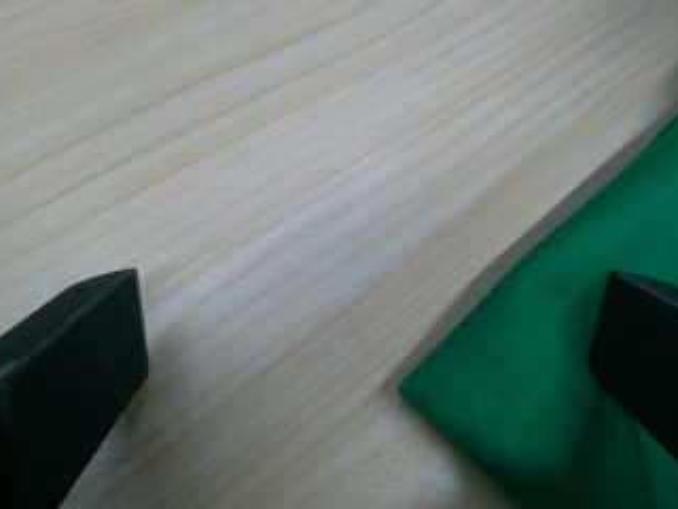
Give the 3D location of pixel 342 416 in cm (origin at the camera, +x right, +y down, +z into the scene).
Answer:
(0.1, 3.3, 9.3)

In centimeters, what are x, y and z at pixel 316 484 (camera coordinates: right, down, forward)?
(-0.4, 4.4, 8.7)

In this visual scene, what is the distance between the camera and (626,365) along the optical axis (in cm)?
8.0

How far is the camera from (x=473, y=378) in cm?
8.5

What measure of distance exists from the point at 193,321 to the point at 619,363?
83 mm

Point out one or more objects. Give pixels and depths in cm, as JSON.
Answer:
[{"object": "green cloth", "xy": [549, 327], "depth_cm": 9.0}]

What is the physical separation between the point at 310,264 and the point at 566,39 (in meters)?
0.119

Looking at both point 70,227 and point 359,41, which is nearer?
point 70,227

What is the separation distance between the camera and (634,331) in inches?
3.11

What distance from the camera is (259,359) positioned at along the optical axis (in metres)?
0.097

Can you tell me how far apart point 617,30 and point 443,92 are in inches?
2.82

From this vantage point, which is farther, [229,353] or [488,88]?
[488,88]

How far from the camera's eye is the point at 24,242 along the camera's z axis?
10.6 cm

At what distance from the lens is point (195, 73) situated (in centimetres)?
13.6

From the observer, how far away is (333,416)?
0.305 ft

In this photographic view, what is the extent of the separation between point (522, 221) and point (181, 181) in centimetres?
8.8

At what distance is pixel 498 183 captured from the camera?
124 millimetres

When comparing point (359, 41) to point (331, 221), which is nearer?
point (331, 221)
